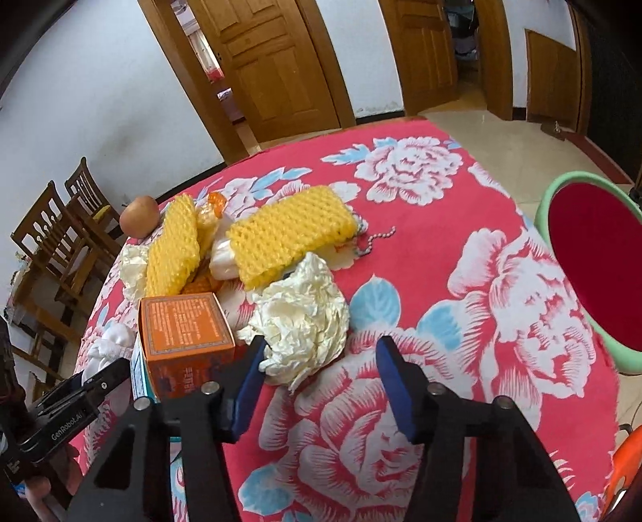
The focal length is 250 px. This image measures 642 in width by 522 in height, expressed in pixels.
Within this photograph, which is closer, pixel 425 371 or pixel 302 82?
pixel 425 371

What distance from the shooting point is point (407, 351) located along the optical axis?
121 mm

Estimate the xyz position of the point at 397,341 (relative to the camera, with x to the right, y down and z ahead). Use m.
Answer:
(0.041, 0.033, 0.126)

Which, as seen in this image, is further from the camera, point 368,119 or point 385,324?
point 368,119

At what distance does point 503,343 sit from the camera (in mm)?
104

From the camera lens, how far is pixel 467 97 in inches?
63.40

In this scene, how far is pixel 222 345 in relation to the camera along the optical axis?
0.111 metres

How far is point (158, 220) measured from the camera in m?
0.319

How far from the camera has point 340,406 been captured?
114 millimetres

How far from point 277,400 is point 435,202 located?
181 mm

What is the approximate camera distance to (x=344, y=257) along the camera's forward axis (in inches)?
6.72

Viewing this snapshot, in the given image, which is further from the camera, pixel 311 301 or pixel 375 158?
pixel 375 158

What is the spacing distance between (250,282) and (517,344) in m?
0.162

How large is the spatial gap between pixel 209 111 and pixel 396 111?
1276 mm

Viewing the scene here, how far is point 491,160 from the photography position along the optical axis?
3.289 ft

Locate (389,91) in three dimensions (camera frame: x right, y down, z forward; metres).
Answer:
(0.442, -1.227, 1.221)

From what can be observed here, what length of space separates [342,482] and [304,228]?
0.142 m

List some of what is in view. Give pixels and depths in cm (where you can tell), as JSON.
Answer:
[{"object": "bead chain", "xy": [371, 239]}, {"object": "orange box", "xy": [181, 333], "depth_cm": 10.5}, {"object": "cream crumpled paper ball", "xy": [305, 321], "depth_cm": 11.1}, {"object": "green-rimmed red bin", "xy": [590, 257]}]
